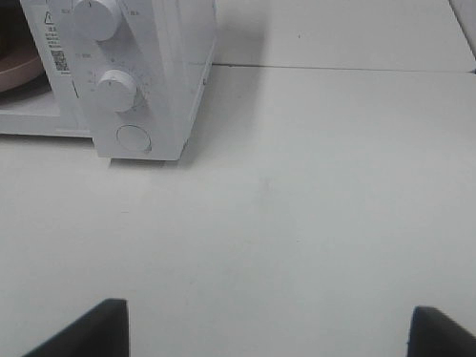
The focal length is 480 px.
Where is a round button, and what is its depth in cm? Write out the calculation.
Pixel: (98, 18)
Edge pixels: (73, 20), (121, 20)
Span in the image = 121 − 73 = 48 px
Actual span ≈ 3.9 cm
Distance = focal length × actual span / span in the image = 480 × 3.9 / 48 = 39.0 cm
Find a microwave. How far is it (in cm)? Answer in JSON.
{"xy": [112, 72], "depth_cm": 45.2}
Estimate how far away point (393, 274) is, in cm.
43.6
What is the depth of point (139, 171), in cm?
54.1
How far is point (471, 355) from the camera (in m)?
0.092
